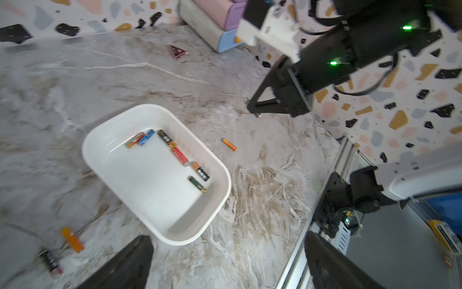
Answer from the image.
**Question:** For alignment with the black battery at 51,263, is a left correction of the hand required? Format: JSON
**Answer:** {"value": true}

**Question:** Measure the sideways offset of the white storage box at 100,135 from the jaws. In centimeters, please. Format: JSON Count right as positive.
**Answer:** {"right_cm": -22.3}

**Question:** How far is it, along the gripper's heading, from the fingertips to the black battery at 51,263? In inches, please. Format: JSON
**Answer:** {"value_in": 3.0}

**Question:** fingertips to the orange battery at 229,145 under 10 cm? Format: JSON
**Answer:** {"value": false}

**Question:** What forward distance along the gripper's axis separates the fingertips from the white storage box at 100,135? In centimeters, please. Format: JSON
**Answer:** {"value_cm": 20.1}

